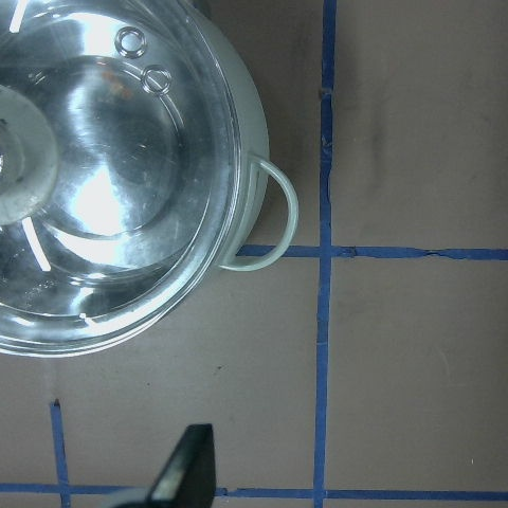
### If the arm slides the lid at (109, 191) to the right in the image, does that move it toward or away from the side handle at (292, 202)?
toward

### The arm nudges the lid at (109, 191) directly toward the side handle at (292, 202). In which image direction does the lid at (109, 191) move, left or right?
right

